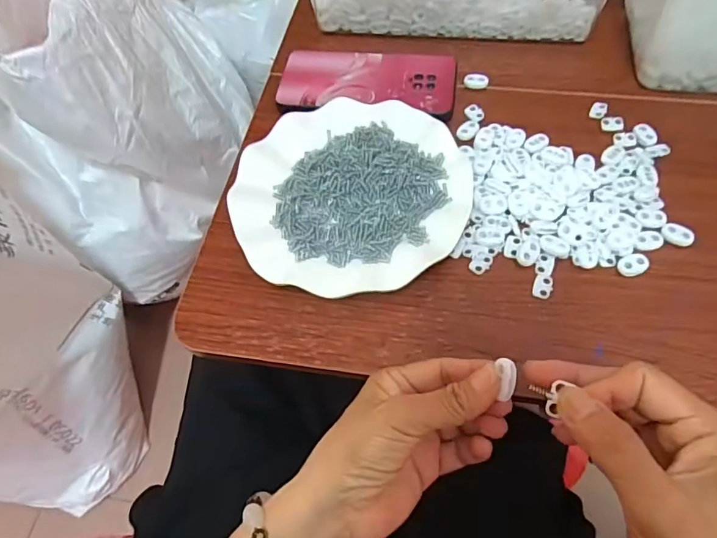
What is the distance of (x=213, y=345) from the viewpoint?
352 mm

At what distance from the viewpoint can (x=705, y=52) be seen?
40.6cm

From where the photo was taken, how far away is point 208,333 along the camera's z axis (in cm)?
35.5

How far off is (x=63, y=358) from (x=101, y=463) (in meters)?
0.179

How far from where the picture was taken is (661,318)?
0.325 meters

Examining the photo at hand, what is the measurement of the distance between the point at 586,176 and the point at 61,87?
21.97 inches

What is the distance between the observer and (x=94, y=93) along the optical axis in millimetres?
580

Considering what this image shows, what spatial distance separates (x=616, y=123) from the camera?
16.22 inches

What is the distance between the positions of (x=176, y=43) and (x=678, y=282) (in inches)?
26.57

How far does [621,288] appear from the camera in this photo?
1.117 feet

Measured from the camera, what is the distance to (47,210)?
684mm

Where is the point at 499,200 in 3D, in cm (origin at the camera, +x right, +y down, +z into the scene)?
(11.1, -5.4, 37.6)

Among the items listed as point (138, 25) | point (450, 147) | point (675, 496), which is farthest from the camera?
point (138, 25)

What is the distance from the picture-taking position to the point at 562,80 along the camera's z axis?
448 millimetres

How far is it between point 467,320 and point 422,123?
6.91 inches

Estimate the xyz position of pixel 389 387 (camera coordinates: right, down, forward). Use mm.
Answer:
(19, 70, 283)

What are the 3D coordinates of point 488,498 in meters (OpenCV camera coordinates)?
(0.105, 0.185, 0.385)

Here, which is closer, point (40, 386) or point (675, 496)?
point (675, 496)

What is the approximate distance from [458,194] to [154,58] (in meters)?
0.483

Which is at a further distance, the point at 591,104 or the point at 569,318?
the point at 591,104

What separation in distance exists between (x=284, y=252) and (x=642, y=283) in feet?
0.857

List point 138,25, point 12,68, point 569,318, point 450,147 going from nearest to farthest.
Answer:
point 569,318, point 450,147, point 12,68, point 138,25

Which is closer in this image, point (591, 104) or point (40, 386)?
point (591, 104)
